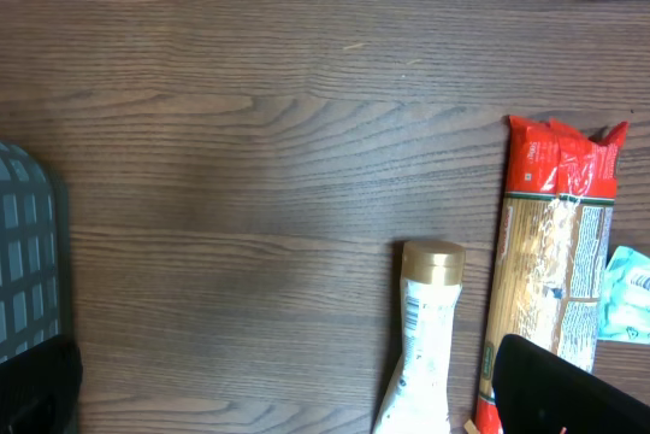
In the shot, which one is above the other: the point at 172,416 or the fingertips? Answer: The fingertips appear above the point at 172,416 in the shot.
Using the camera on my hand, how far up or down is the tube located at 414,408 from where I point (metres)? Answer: Nudge it 0.211 meters down.
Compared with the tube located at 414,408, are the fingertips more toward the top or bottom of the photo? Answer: The fingertips are nearer the top of the photo than the tube located at 414,408.
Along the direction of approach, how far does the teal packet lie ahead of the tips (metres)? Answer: It's 0.188 meters.
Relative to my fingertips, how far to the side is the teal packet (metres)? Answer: Should be 0.297 meters right.
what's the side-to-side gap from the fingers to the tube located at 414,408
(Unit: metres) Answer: Probably 0.111 meters right.
